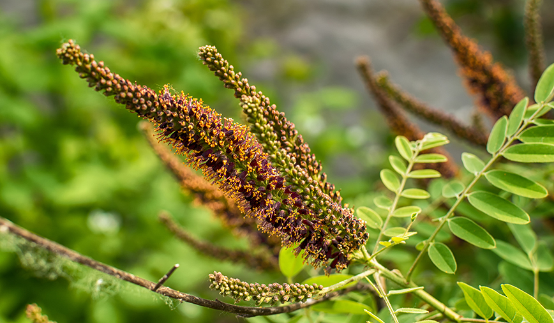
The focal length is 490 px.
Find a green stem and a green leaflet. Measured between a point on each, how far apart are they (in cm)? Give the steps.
Green stem: pixel (470, 187), depth ≈ 19.4 cm
Green leaflet: pixel (516, 184), depth ≈ 19.2 cm
Gap across the image ≈ 1.7 cm
Depth gap = 19.4 - 19.2 = 0.2 cm
Straight-line distance = sqrt(gap across the image^2 + depth gap^2) = sqrt(1.7^2 + 0.2^2) = 1.7 cm
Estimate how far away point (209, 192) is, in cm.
22.8
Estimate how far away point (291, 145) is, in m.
0.17
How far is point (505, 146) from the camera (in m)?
0.20
